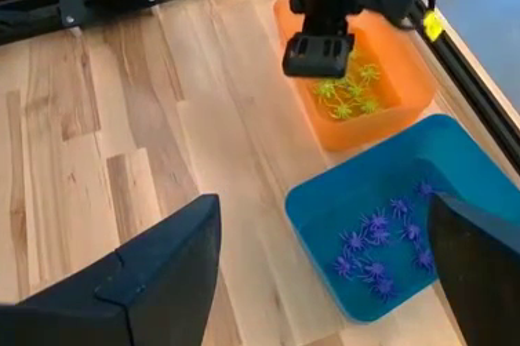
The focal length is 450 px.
(1) Suppose the left side of the image were blacked out. Would the blue bin at (428, 161) be hidden?
Solution: No
(2) To set a cup down as far from the orange bin at (410, 84) as possible, which side of the image should it go on, left or right?
Solution: Left
